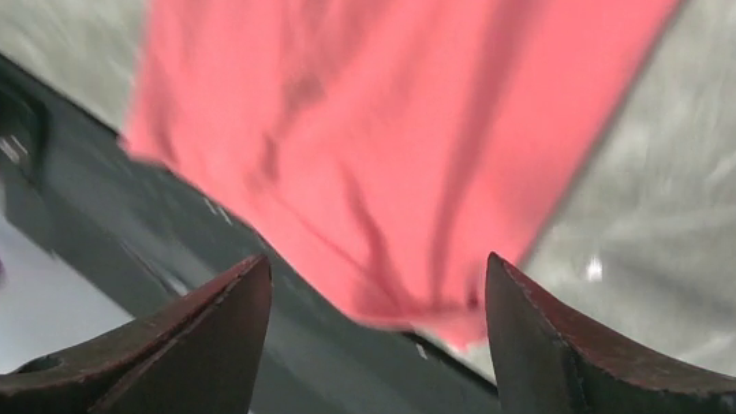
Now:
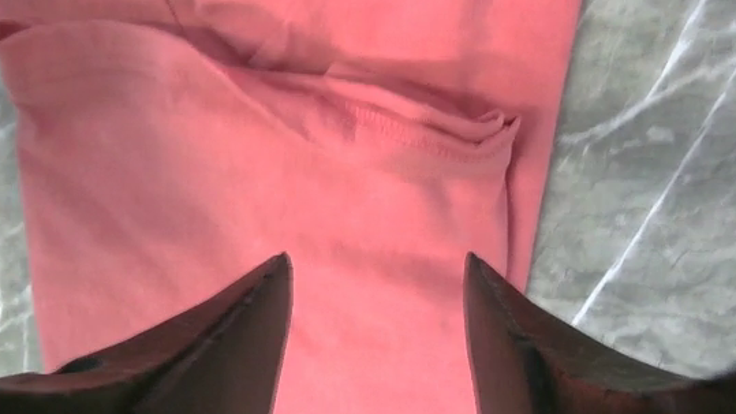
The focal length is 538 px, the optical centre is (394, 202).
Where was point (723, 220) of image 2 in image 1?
out of view
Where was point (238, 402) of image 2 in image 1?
on the gripper
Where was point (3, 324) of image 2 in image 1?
out of view
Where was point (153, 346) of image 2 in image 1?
on the gripper
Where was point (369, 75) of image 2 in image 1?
moved
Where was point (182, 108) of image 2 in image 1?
out of view
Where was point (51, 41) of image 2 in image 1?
out of view
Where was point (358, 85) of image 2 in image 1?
moved
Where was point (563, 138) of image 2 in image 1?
moved
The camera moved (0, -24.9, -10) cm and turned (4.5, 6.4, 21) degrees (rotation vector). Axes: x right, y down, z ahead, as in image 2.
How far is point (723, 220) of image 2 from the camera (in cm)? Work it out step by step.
Same point in image 1: out of view, so can't triangulate
Estimated depth ≈ 18.9 cm
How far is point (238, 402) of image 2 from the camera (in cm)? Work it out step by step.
Same point in image 1: it moves with the camera, so can't triangulate
Estimated depth ≈ 10.2 cm
